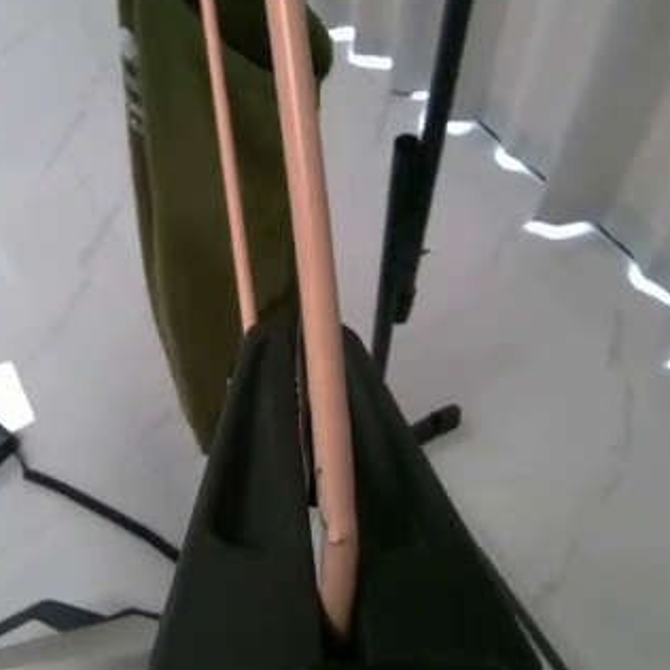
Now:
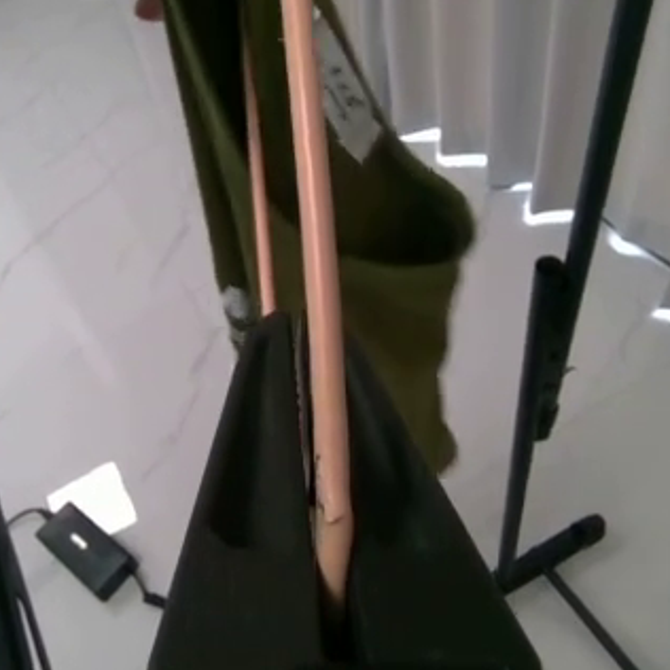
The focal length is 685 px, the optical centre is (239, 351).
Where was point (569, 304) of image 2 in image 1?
[424, 184]
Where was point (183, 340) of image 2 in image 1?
[75, 226]
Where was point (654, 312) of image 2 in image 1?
[526, 225]
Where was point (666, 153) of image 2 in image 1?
[551, 69]
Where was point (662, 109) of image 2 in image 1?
[551, 23]
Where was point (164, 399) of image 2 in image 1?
[52, 284]
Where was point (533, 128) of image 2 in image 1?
[434, 34]
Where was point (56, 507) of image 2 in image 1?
out of view
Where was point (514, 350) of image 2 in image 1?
hidden
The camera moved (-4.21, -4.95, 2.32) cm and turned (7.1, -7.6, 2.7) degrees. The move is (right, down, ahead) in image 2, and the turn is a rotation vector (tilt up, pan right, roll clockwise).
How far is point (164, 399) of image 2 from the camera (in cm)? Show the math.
Same point in image 1: (52, 284)
Lens distortion: small
With the camera's turn undone = (52, 284) rotated by (-7.1, 7.6, -2.7) degrees = (146, 376)
Disparity in y = 376 - 399 = -23 px
Pixels from centre = 376 - 351 = 25 px
Depth = (focal length * move down - pixels from centre * move ahead) / disparity = (685 * (-4.95) - 25 * 2.32) / (-23) = (-3390.75 - 58) / (-23) = -3448.75 / (-23) = 149.9 cm
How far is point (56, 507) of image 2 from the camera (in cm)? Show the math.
Same point in image 1: out of view, so can't triangulate
Depth: about 139.6 cm
